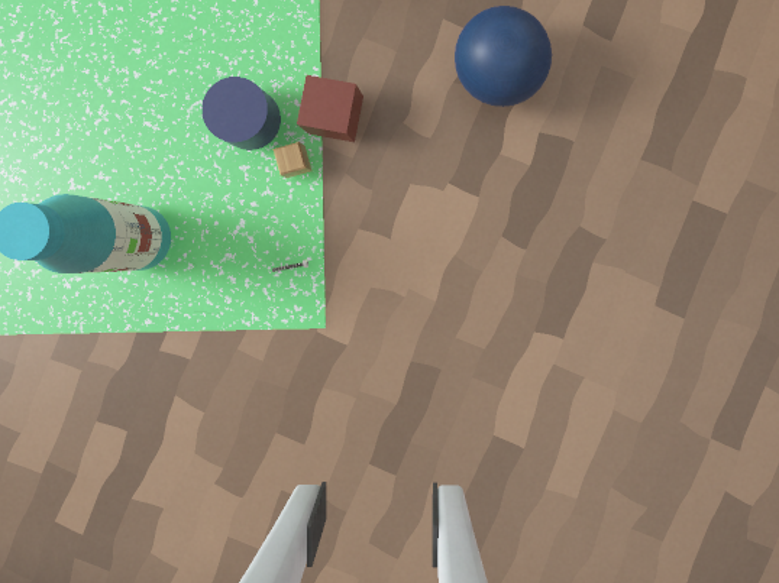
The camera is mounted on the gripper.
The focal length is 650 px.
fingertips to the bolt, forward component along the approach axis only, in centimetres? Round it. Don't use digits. thirty-one centimetres
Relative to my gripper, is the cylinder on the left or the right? left
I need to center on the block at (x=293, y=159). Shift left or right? left
